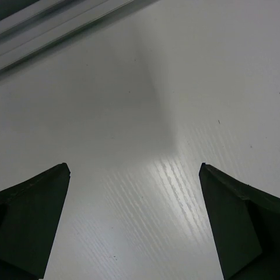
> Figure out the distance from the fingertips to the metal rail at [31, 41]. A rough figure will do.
Around 147 millimetres to the metal rail at [31, 41].
